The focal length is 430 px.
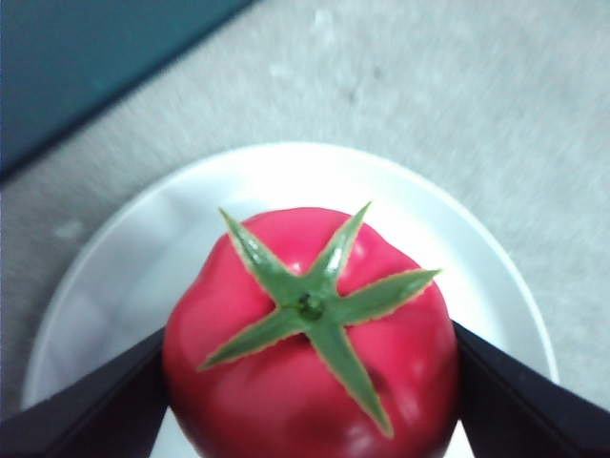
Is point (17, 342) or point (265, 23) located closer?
point (17, 342)

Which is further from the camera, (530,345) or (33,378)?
(530,345)

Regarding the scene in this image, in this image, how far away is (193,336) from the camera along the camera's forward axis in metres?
0.11

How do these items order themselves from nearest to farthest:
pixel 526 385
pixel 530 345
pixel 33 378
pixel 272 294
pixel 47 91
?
1. pixel 526 385
2. pixel 272 294
3. pixel 33 378
4. pixel 530 345
5. pixel 47 91

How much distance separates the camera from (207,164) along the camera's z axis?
0.600ft

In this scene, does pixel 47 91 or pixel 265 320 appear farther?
pixel 47 91

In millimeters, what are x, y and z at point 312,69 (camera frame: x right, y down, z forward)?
(0, -87, 235)

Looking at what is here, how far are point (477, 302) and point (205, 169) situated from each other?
130 millimetres

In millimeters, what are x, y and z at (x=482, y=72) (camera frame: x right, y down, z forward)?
(99, -92, 254)

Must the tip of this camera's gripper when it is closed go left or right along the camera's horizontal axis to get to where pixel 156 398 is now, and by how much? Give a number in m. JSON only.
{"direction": "left", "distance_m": 0.039}

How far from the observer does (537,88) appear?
25.5 cm

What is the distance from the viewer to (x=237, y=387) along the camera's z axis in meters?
0.10

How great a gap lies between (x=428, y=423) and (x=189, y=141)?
0.531 ft

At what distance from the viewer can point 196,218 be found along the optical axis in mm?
184

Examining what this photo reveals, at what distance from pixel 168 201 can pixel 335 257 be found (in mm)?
94

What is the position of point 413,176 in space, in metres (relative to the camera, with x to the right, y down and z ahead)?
(0.045, -0.024, 0.195)

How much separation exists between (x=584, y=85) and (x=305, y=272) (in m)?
0.25

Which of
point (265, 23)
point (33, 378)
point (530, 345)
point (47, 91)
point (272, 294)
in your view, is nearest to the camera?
point (272, 294)

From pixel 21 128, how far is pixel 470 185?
0.693 ft

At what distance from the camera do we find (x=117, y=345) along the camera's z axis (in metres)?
0.16

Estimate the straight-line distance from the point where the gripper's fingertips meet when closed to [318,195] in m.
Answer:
0.09

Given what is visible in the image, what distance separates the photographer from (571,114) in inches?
9.90

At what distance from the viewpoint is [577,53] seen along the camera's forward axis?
273 mm

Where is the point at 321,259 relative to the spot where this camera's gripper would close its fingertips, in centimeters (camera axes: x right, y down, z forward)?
(0.1, -2.2, -1.1)

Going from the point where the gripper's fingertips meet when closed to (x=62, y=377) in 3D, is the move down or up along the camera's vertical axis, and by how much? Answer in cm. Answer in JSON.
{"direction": "down", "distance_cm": 2.1}

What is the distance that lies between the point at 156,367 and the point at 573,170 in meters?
0.23

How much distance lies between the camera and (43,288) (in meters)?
0.17
